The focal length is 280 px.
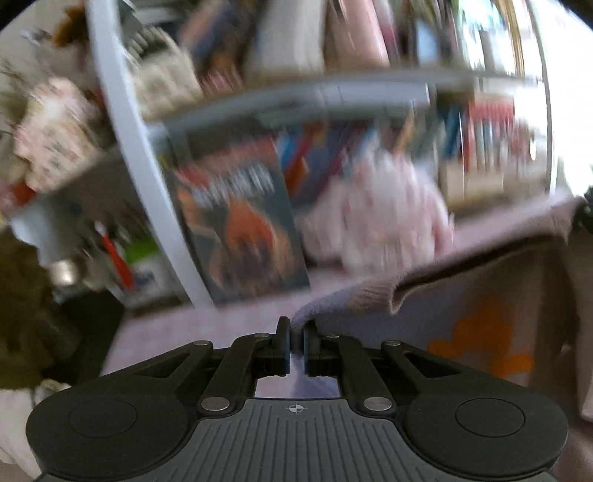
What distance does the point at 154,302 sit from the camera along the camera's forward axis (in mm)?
505

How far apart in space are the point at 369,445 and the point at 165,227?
0.419 meters

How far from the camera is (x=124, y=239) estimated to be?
0.531 metres

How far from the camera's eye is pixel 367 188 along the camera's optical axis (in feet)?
1.254

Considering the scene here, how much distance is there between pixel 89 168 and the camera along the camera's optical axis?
369 millimetres

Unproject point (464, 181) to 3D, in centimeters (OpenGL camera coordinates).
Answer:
(35.7, 15.9, -50.1)

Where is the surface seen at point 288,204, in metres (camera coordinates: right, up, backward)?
(-0.013, 0.072, -0.381)

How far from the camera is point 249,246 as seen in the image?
1.325ft

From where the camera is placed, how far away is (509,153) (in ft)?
1.624

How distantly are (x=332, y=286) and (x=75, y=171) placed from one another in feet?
1.524

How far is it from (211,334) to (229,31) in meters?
0.492

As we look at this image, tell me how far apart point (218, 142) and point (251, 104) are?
0.579 ft

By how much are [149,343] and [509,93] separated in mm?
980

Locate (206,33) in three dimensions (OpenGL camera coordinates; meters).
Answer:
(-0.147, 0.360, -0.323)

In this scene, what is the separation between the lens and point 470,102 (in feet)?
1.571

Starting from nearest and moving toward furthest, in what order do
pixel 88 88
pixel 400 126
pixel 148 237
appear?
pixel 88 88 < pixel 400 126 < pixel 148 237

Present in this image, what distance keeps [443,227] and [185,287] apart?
44.2 centimetres

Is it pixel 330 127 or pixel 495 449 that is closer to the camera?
pixel 495 449

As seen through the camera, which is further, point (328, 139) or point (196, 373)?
point (328, 139)

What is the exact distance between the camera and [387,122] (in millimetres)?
484

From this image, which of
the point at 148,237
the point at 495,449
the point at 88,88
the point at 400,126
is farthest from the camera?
the point at 148,237

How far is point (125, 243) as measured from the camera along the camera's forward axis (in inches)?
20.99
